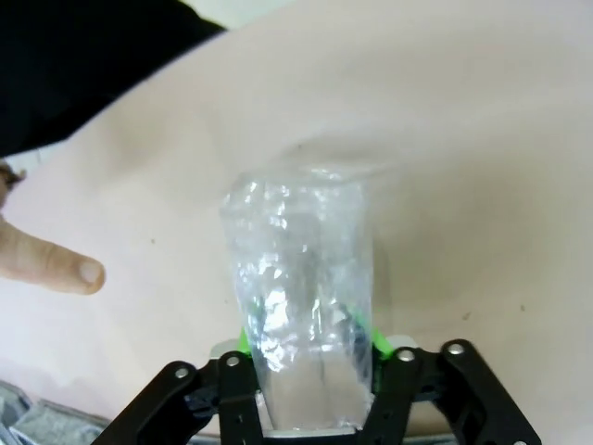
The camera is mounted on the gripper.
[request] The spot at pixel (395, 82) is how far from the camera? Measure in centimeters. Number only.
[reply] 14.1
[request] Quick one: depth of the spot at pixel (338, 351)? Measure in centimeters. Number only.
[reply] 11.3
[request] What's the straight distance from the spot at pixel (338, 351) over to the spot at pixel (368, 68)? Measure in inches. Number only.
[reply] 4.8
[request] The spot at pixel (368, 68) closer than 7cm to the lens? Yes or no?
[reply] no
